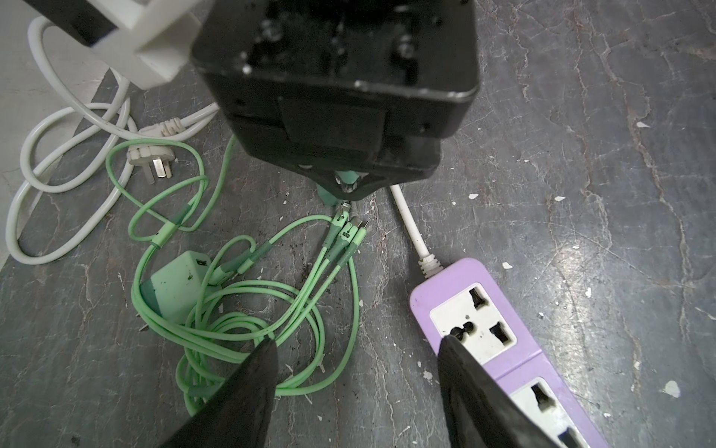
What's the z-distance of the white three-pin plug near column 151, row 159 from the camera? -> roughly 23.1 centimetres
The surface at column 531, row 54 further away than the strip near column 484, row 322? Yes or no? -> yes
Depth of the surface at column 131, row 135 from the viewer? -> roughly 22.1 centimetres
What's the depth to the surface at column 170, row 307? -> roughly 17.9 centimetres
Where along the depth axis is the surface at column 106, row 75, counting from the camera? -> roughly 31.3 centimetres
